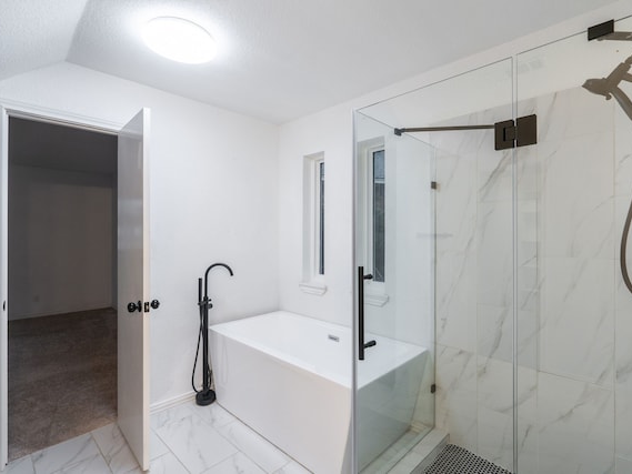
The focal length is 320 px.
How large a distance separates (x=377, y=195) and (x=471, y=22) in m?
1.03

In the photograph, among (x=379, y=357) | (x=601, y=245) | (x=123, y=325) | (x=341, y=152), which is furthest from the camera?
(x=341, y=152)

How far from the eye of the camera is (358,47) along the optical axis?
1.91m

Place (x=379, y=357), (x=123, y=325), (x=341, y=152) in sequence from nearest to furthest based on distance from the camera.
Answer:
(x=379, y=357) → (x=123, y=325) → (x=341, y=152)

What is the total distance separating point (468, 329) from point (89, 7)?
2.61 metres

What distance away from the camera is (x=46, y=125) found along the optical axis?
133 inches

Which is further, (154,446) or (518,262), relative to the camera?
(154,446)

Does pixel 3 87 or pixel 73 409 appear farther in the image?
pixel 73 409

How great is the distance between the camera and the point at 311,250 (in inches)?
124

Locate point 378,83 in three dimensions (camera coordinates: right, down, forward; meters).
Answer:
(0.47, -1.15, 2.39)

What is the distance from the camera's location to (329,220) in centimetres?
282

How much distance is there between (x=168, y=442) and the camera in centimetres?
207

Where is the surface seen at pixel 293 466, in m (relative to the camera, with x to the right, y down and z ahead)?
(-0.13, 1.33, 1.85)

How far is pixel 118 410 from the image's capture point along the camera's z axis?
2287mm

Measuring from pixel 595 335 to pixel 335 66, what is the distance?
2.07 metres

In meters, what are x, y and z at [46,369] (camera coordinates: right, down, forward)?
(-2.63, 1.29, 3.12)

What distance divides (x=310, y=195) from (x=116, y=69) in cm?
179

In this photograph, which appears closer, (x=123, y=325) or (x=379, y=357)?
(x=379, y=357)

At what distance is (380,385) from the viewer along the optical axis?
1755 mm

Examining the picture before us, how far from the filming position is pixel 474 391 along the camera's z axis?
73.5 inches

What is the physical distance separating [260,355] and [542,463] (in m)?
1.64

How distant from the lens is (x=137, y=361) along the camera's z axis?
1.92 meters

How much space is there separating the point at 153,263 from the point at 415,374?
203 cm
